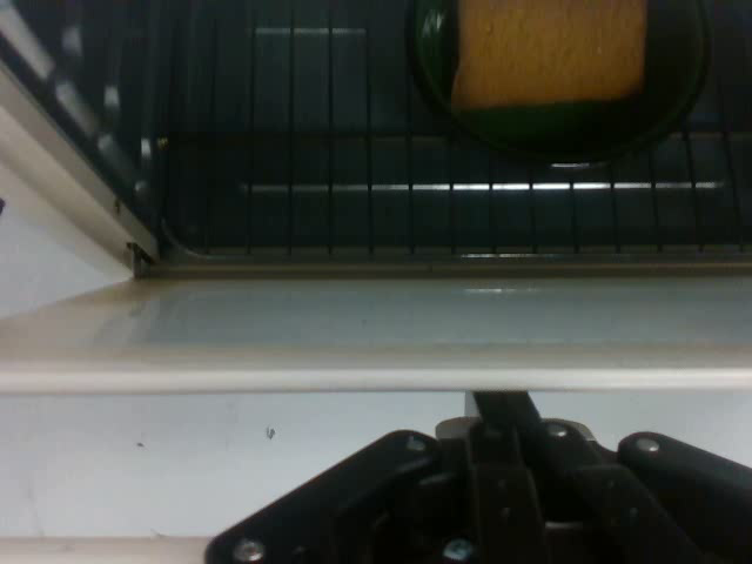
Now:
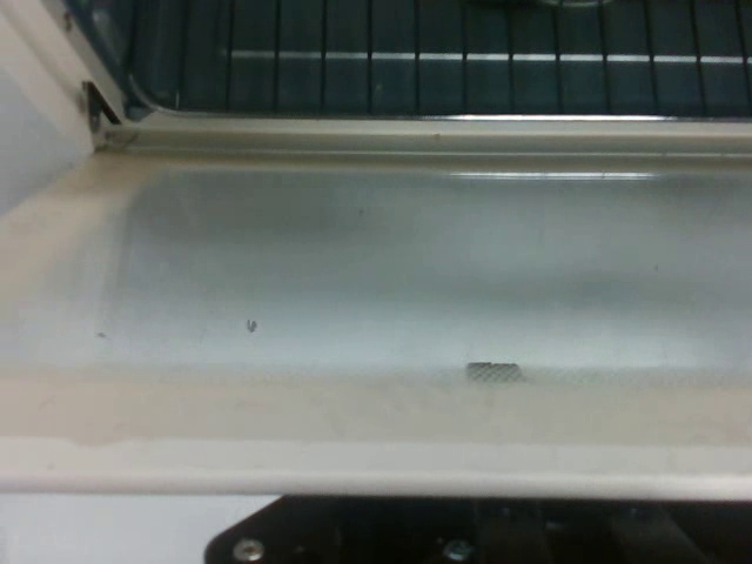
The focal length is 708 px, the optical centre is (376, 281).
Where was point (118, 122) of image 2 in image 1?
[154, 263]
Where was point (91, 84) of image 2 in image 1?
[134, 244]
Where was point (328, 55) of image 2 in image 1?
[334, 190]
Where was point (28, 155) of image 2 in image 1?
[70, 281]
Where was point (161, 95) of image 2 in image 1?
[191, 232]
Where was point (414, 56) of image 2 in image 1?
[410, 190]
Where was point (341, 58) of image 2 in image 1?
[346, 192]
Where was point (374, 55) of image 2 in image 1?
[375, 190]
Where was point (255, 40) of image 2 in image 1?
[270, 178]
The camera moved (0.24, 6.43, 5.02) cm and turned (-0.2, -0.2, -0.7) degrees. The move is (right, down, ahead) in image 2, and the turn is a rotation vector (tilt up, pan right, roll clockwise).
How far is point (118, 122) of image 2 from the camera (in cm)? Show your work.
Same point in image 1: (154, 263)
Lens distortion: small
Without the rotation = (154, 263) rotated by (0.2, 0.2, 0.7) degrees = (157, 258)
Shift in y = 258 - 122 = 136 px
Pixels from centre = 258 - 281 = -23 px
Depth = (focal length × move down - pixels from centre × move ahead) / shift = (708 × 6.43 - (-23) × 5.02) / 136 = (4552.44 - (-115.46)) / 136 = 4667.9 / 136 = 34.3 cm
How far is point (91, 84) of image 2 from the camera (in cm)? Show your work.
Same point in image 1: (134, 244)
Lens distortion: small
Without the rotation = (134, 244) rotated by (0.2, 0.2, 0.7) degrees = (137, 239)
Shift in y = 239 - 84 = 155 px
Pixels from centre = 239 - 281 = -42 px
Depth = (focal length × move down - pixels from centre × move ahead) / shift = (708 × 6.43 - (-42) × 5.02) / 155 = (4552.44 - (-210.84)) / 155 = 4763.28 / 155 = 30.7 cm
